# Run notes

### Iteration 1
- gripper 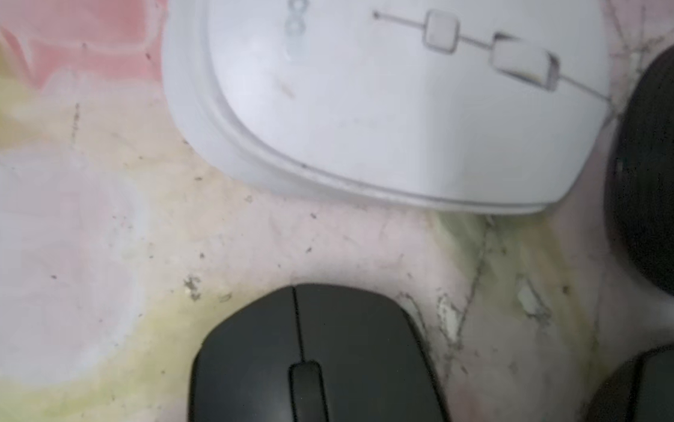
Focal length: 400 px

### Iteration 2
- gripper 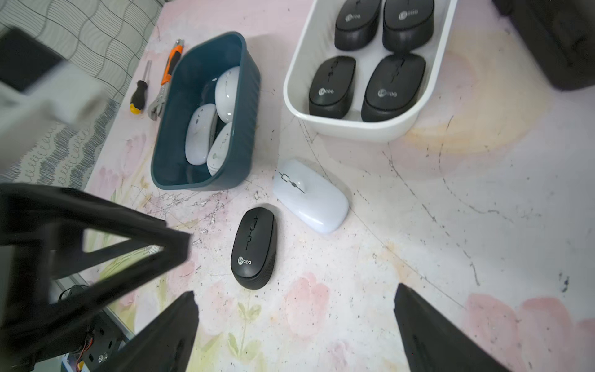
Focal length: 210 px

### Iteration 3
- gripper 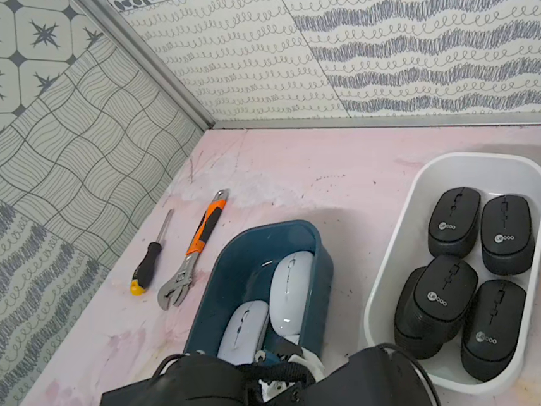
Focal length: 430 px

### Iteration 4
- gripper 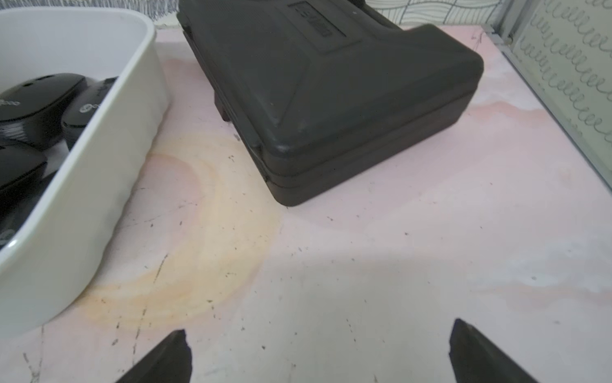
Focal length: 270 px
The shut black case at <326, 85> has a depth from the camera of 18 cm.
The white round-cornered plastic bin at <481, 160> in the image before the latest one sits 47 cm from the camera.
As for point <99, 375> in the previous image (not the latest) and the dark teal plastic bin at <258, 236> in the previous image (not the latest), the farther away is point <99, 375> in the previous image (not the latest).
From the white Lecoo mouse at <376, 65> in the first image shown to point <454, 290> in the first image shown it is 6 cm.
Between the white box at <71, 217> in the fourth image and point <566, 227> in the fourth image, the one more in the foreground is the white box at <71, 217> in the fourth image.
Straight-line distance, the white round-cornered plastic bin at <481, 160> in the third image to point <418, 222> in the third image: 11 cm.
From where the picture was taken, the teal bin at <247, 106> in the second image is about 32 cm away.
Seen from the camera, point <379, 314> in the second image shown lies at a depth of 22 cm.
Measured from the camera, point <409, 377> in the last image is 15 cm away.
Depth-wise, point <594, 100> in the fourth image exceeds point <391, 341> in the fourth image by 13 cm.
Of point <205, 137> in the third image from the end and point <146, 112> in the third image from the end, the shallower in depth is point <205, 137> in the third image from the end.
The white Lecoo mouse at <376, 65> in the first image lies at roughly 8 cm from the camera.
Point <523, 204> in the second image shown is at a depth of 19 cm.
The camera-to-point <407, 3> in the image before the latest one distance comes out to 51 cm.
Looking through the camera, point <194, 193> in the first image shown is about 10 cm away.
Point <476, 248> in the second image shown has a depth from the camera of 20 cm.
